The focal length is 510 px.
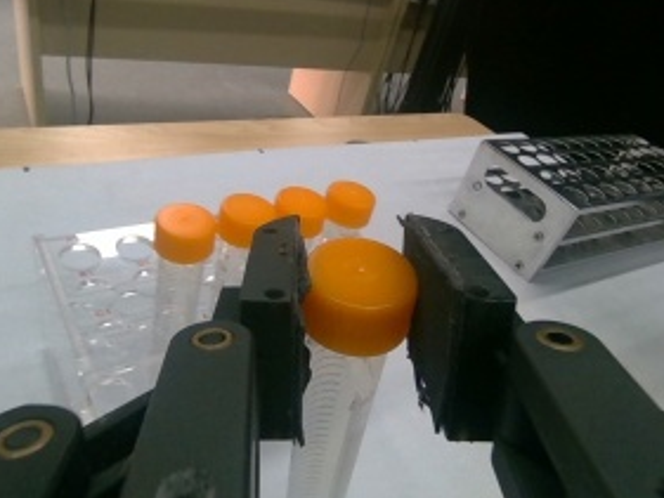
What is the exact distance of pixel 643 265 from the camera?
0.494 meters

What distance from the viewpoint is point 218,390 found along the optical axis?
6.0 centimetres

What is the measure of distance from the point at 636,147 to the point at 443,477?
1.390 ft

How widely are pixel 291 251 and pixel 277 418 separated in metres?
0.029

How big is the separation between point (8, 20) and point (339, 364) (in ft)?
9.811

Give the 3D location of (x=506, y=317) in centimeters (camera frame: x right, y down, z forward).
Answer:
(2.6, 1.0, 7.9)

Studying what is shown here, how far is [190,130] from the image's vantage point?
51.6cm

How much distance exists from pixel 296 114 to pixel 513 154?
1.960 m

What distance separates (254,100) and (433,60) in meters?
1.007

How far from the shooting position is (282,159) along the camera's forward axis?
0.477 metres

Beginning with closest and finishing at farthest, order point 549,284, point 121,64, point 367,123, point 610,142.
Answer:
point 549,284 < point 610,142 < point 367,123 < point 121,64

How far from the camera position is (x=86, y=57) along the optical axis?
1375mm

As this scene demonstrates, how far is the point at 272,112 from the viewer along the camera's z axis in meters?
2.265

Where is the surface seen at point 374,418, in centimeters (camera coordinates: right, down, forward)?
(2.2, 9.1, 27.5)

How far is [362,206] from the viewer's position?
0.210 m

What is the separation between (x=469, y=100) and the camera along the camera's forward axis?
5.294ft

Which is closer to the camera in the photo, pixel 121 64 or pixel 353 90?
pixel 353 90

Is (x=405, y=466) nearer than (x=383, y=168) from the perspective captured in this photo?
Yes

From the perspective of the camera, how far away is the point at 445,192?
1.672 feet

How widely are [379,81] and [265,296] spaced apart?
6.306ft

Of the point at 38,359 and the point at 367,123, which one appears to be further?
the point at 367,123

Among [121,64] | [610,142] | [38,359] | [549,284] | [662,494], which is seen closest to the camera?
[662,494]

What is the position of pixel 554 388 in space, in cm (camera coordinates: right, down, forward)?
(2.6, 1.7, 6.3)
